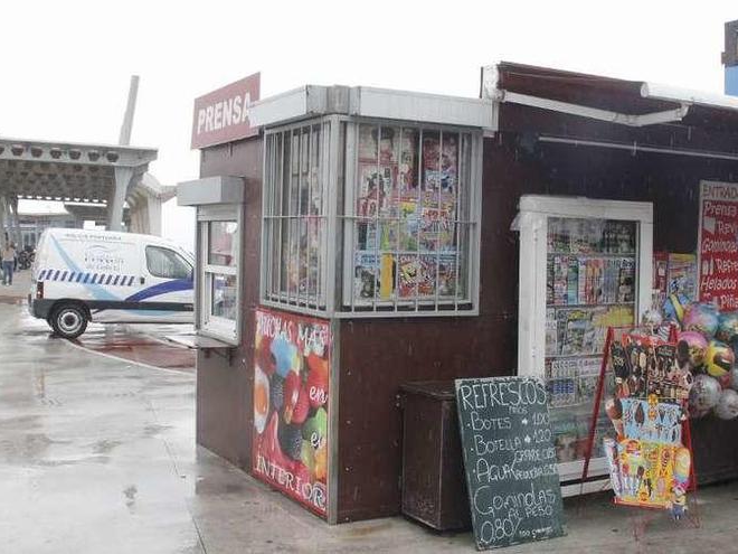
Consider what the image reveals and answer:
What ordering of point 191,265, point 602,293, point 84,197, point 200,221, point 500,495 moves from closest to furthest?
1. point 500,495
2. point 602,293
3. point 200,221
4. point 191,265
5. point 84,197

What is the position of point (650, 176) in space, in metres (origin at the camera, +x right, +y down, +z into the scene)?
(2.09, -0.75, 6.60)

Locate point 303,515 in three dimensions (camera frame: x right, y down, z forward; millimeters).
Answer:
(-427, 1555, 5830)

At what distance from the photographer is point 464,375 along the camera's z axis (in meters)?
5.95

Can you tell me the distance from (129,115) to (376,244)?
40.3 metres

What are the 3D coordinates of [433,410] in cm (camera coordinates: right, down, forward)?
(39, 81, 539)

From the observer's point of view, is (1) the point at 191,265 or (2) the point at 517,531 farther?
(1) the point at 191,265

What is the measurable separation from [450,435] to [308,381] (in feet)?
3.44

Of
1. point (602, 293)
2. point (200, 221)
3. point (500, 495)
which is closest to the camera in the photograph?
point (500, 495)

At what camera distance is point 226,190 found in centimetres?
687

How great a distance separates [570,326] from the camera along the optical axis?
618cm

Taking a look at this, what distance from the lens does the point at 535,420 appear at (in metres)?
5.53

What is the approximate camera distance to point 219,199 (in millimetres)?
6890

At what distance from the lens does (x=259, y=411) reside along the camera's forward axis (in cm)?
655

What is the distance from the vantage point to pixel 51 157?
85.9ft

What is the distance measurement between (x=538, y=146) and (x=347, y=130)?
144 cm

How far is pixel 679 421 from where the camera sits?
5434 millimetres

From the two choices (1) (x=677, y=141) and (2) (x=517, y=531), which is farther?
(1) (x=677, y=141)

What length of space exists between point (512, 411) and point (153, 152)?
75.9 ft

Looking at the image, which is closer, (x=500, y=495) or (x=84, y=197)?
(x=500, y=495)

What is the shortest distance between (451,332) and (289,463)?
1.44 m

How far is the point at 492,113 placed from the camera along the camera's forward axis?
5756 mm

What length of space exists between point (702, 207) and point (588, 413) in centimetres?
192
